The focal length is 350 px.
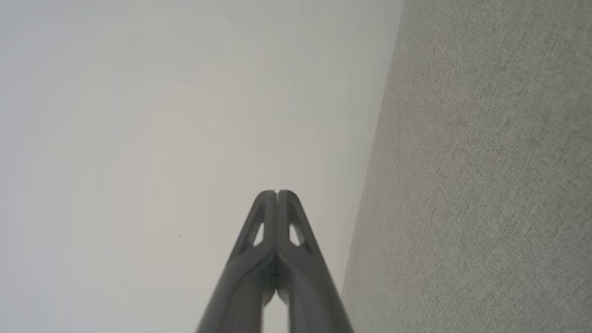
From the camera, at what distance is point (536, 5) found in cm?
16.6

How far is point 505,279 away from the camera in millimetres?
199

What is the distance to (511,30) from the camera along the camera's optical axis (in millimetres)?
185

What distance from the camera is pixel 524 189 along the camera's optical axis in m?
0.18

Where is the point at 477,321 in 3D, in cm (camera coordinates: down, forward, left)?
(9.4, 22.5, -11.0)

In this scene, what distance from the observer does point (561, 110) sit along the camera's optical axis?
15.7 cm

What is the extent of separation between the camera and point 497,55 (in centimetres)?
19.8

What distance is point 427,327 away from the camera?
0.29 metres

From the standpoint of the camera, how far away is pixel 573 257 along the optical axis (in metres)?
0.16

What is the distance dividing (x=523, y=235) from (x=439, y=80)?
0.13m

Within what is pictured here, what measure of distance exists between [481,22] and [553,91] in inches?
2.97

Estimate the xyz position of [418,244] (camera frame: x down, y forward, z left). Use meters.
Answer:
(0.064, 0.301, -0.101)

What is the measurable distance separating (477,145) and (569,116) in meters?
0.07

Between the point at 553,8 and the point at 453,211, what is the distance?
137mm

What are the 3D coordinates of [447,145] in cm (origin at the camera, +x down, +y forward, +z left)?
(-1.5, 25.5, -10.8)

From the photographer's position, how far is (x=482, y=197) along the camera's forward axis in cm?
21.5
